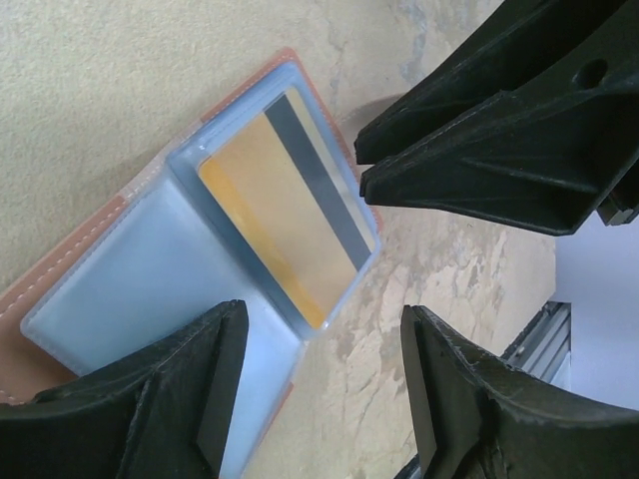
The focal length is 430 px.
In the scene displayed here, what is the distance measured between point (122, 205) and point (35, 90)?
1.48 inches

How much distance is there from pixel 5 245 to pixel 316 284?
4.14 inches

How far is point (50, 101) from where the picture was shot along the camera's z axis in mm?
122

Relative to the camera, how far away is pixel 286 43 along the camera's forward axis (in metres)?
0.185

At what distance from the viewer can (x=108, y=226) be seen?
0.437 feet

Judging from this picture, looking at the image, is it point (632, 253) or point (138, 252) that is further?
point (632, 253)

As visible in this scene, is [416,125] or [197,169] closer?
[197,169]

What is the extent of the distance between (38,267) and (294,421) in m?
0.126

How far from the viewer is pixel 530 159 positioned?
0.475ft

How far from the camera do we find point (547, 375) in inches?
20.95

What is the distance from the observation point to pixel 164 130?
147mm

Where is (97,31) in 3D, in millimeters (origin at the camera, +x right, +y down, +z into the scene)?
(-65, -61, 130)

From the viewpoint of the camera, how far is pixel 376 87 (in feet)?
0.775

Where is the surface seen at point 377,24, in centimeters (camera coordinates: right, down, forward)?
(3.2, -11.8, 23.5)

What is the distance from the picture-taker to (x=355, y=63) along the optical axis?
0.222m

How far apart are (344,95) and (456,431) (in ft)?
0.572

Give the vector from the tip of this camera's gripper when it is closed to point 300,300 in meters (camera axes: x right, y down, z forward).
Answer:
(-0.009, 0.000, 0.026)

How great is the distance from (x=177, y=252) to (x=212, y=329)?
3.6 centimetres

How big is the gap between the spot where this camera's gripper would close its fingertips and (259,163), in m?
0.058

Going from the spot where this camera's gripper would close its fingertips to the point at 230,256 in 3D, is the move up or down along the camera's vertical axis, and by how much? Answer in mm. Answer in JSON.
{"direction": "up", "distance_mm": 19}

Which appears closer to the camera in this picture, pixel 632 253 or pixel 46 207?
pixel 46 207

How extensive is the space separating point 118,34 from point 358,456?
8.92 inches

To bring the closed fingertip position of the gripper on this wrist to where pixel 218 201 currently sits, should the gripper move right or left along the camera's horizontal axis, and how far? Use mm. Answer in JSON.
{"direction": "left", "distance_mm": 35}

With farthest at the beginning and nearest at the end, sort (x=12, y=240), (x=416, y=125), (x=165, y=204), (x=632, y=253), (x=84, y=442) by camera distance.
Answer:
(x=632, y=253)
(x=416, y=125)
(x=165, y=204)
(x=12, y=240)
(x=84, y=442)

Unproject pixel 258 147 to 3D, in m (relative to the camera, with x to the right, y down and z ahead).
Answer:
(-0.022, -0.033, 0.156)

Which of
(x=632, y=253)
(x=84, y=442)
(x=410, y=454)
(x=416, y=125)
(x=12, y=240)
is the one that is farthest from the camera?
(x=632, y=253)

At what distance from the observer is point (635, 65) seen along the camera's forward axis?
10.6 centimetres
